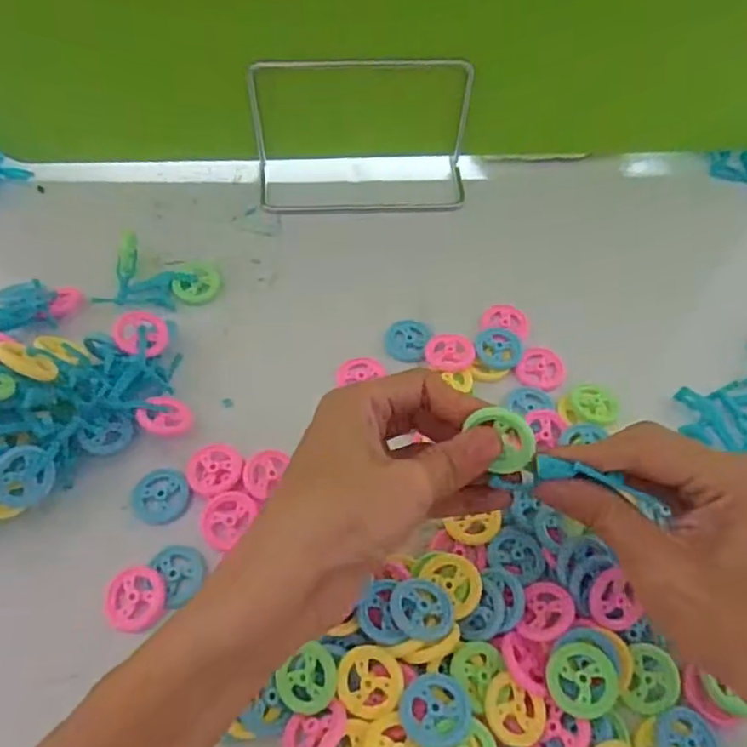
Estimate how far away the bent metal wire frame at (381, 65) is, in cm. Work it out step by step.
Edge pixels: (253, 130), (466, 130)
Actual size ≈ 14.9 cm
Size in the image = 466 − 253 = 213 px
Focal length ≈ 630 px
Distance = focal length × actual size ÷ size in the image = 630 × 14.9 ÷ 213 = 44.1 cm
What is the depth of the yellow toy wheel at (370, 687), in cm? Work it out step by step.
Edge pixels: (370, 645), (370, 719)
Actual size ≈ 3.3 cm
Size in the image = 719 − 645 = 74 px
Distance = focal length × actual size ÷ size in the image = 630 × 3.3 ÷ 74 = 28.1 cm
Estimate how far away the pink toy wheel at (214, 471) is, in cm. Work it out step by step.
Edge pixels: (185, 471), (242, 471)
Actual size ≈ 3.1 cm
Size in the image = 242 − 185 = 57 px
Distance = focal length × actual size ÷ size in the image = 630 × 3.1 ÷ 57 = 34.3 cm
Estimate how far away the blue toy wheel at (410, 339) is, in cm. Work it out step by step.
Edge pixels: (384, 337), (430, 337)
Actual size ≈ 2.9 cm
Size in the image = 430 − 384 = 46 px
Distance = focal length × actual size ÷ size in the image = 630 × 2.9 ÷ 46 = 39.7 cm
